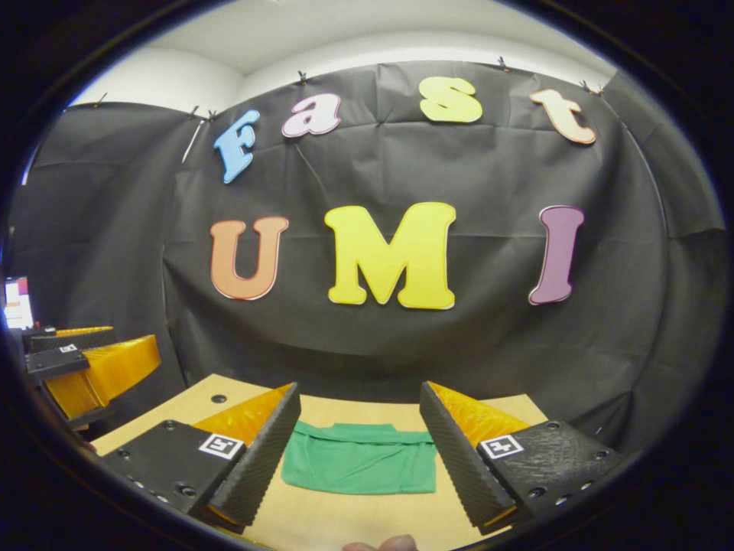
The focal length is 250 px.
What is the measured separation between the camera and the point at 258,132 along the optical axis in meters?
0.701

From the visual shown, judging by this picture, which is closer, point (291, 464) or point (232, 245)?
point (291, 464)

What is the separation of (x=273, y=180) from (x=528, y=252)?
764 mm

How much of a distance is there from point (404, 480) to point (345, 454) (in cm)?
14.2

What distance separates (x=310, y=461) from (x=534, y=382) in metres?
0.669

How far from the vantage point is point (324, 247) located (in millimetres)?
668

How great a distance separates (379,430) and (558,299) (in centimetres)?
61.3

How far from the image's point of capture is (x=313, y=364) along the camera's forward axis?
685 millimetres

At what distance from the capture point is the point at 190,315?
76.2 cm

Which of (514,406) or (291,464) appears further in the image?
(514,406)

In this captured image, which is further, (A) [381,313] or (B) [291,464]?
(A) [381,313]

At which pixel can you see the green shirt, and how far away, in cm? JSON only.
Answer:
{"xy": [358, 469], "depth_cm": 34.7}

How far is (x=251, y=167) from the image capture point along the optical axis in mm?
712

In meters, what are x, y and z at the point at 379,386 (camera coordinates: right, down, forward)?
(0.040, 0.359, 0.658)

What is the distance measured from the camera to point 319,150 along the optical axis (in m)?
0.656

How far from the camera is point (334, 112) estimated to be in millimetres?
627

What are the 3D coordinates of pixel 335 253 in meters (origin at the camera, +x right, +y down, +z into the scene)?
(-0.083, -0.067, 0.661)

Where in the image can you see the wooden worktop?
[358, 523]

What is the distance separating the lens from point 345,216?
647 millimetres
